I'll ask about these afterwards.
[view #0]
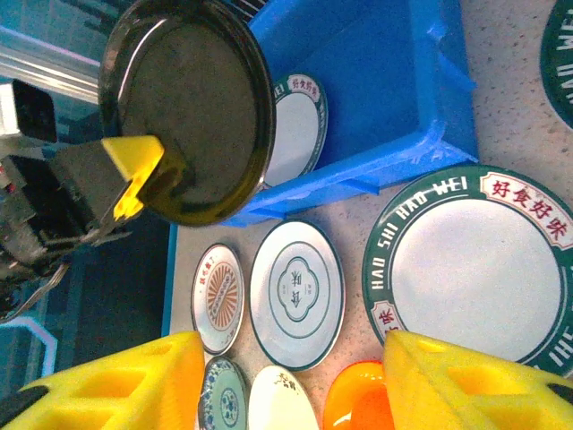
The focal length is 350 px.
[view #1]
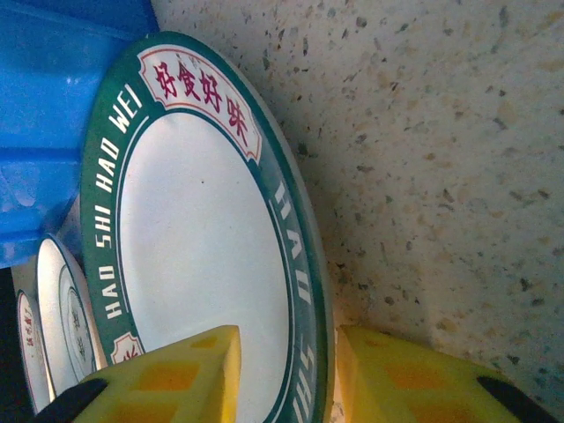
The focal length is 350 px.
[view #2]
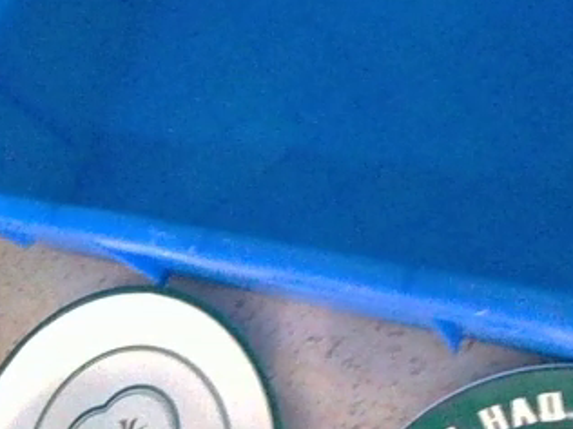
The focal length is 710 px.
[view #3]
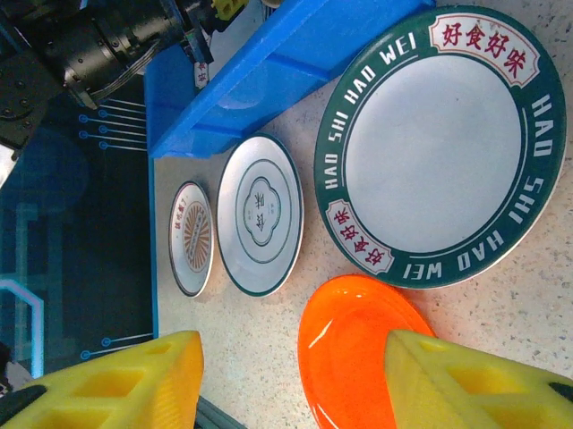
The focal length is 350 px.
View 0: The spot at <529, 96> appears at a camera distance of 26.3 cm.
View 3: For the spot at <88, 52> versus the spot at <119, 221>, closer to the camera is the spot at <88, 52>.
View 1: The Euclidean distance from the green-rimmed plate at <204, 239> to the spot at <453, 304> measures 8.9 cm.
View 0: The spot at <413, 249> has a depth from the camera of 31.6 cm.
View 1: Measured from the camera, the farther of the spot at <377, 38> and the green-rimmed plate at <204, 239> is the green-rimmed plate at <204, 239>.
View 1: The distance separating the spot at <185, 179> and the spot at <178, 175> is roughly 0.6 cm.
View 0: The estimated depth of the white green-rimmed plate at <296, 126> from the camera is 47.2 cm.
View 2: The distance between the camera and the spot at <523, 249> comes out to 29.6 cm.
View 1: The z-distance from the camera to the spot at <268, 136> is 8.2 cm.
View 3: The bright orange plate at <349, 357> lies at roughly 29.2 cm from the camera.
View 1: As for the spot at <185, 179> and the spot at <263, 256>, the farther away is the spot at <185, 179>.
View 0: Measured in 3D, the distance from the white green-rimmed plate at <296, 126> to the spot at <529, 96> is 27.3 cm.
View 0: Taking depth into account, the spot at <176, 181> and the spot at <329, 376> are 26.7 cm apart.
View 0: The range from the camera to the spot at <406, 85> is 34.6 cm.
